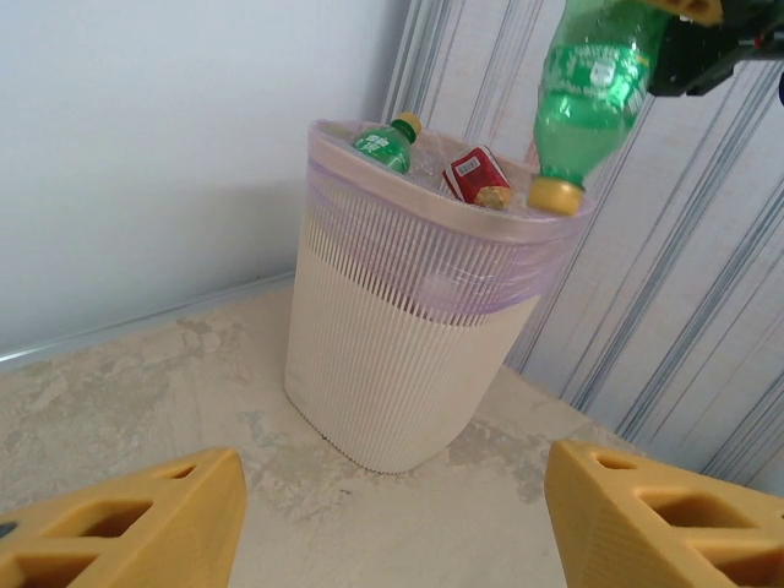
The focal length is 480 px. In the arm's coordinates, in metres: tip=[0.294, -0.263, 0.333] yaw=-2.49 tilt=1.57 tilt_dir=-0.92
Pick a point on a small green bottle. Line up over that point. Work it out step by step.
Small green bottle: pixel (386, 143)
Going straight down, the gripper lands: below the image
Gap right in the image ~ -0.005 m
Gap up in the image ~ 0.417 m
Image right, in the arm's axes = (cos(yaw), sin(yaw)) = (cos(-2.49), sin(-2.49)) = (-0.795, -0.606)
Image up, in the arm's axes = (-sin(yaw), cos(yaw)) = (0.606, -0.795)
Move = gap right * image right + gap up * image up = -0.005 * (-0.795, -0.606) + 0.417 * (0.606, -0.795) = (0.257, -0.328) m
Goal = tip + move = (0.294, -0.263) + (0.257, -0.328) = (0.551, -0.591) m
Length of the move = sqrt(0.257**2 + (-0.328)**2) = 0.417 m
Lined up already (within 0.02 m)? 0.417 >= 0.02, so no
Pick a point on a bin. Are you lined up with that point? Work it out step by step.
Bin: pixel (392, 355)
Going straight down, the gripper lands: below the image
Gap right in the image ~ 0.041 m
Gap up in the image ~ 0.278 m
Image right, in the arm's axes = (cos(yaw), sin(yaw)) = (cos(-2.49), sin(-2.49)) = (-0.795, -0.606)
Image up, in the arm's axes = (-sin(yaw), cos(yaw)) = (0.606, -0.795)
Move = gap right * image right + gap up * image up = 0.041 * (-0.795, -0.606) + 0.278 * (0.606, -0.795) = (0.136, -0.246) m
Goal = tip + move = (0.294, -0.263) + (0.136, -0.246) = (0.430, -0.509) m
Length of the move = sqrt(0.136**2 + (-0.246)**2) = 0.281 m
Lined up (within 0.02 m)? 0.281 >= 0.02, so no
